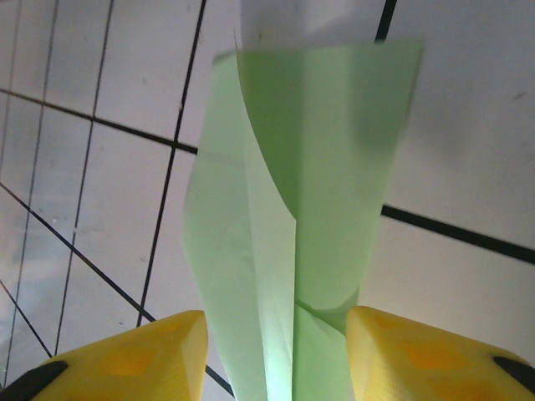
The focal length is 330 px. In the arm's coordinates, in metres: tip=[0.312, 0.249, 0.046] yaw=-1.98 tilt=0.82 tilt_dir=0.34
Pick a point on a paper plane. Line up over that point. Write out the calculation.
Paper plane: at (276, 234)
Spot straight below the gripper: (332, 304)
Offset right in the image ~ -0.024 m
Offset up in the image ~ 0.027 m
Image right, in the arm's axes = (cos(yaw), sin(yaw)) = (cos(-1.98), sin(-1.98)) = (-0.398, -0.917)
Image up, in the arm's axes = (-sin(yaw), cos(yaw)) = (0.917, -0.398)
Move = offset right * image right + offset up * image up = -0.024 * (-0.398, -0.917) + 0.027 * (0.917, -0.398) = (0.034, 0.011) m
Goal = tip + move = (0.312, 0.249) + (0.034, 0.011) = (0.346, 0.260) m
Length of the move = sqrt(0.034**2 + 0.011**2) = 0.036 m
Lined up before the move (within 0.02 m)? 0.036 >= 0.02, so no
